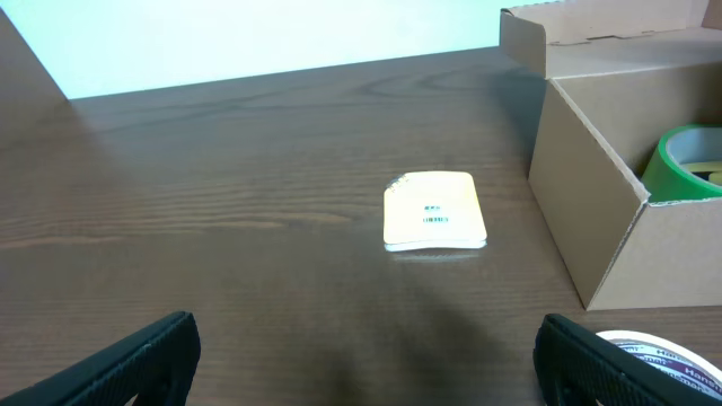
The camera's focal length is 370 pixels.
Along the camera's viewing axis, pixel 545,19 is 364 mm out.
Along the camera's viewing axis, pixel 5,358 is 268 mm out.
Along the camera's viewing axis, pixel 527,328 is 235 mm out.
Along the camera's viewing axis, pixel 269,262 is 304 mm out.
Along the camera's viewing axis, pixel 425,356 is 230 mm out.
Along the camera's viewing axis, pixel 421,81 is 507 mm out.
